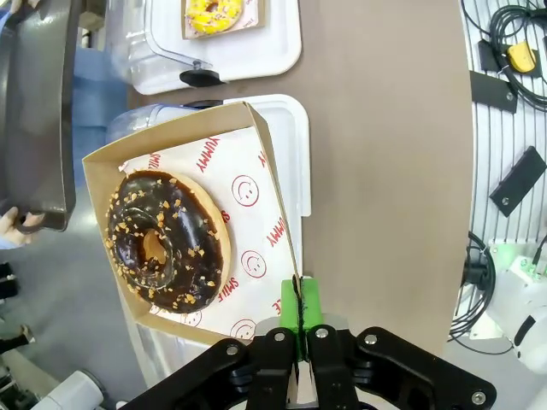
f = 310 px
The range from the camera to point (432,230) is 44.6 centimetres.
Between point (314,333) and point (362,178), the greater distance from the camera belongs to point (362,178).
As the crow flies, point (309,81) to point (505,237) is 56.6 centimetres.
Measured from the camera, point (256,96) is 43.6 centimetres away.
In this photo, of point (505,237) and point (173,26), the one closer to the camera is point (173,26).
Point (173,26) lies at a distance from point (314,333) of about 50.9 centimetres.
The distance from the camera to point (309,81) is 43.3 centimetres.
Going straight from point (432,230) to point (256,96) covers 34.3 centimetres.
